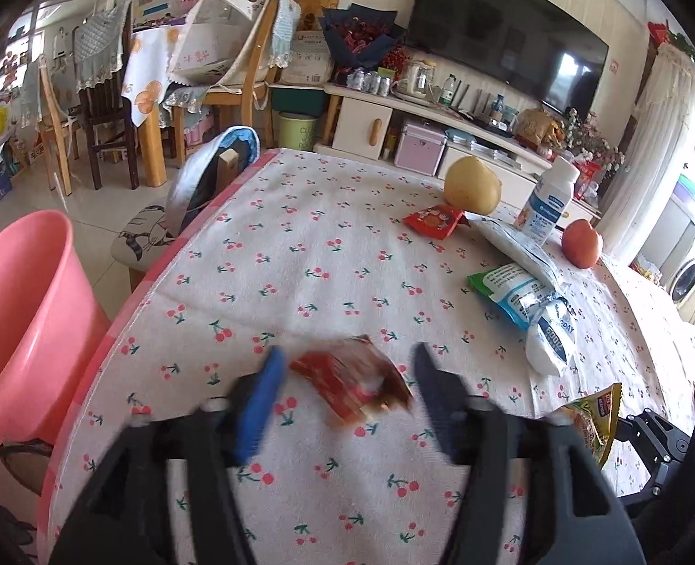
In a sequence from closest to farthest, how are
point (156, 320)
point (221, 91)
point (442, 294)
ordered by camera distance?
point (156, 320) < point (442, 294) < point (221, 91)

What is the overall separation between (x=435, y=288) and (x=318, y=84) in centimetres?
138.3

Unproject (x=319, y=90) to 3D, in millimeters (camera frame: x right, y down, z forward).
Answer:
(-143, -965, 1159)

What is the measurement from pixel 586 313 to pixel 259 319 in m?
0.377

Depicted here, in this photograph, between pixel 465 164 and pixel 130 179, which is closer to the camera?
pixel 465 164

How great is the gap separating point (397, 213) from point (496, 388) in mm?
217

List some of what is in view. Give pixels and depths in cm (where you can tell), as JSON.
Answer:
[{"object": "pink bucket", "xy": [23, 310]}, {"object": "red wrapper", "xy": [351, 384], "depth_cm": 13.7}]

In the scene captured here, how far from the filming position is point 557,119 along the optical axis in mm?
1131

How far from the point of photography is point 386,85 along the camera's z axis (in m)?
1.069

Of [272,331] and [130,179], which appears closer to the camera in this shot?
[272,331]

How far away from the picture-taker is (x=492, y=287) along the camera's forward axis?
0.232 m

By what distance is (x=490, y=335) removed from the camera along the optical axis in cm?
20.9

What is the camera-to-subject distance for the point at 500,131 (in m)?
1.166

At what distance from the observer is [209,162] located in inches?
13.48

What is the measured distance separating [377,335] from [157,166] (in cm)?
136.2

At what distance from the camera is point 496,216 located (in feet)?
1.223

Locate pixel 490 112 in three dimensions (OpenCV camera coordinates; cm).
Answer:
(83.7, -99.3, 125.1)

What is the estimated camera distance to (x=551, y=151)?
3.705 feet
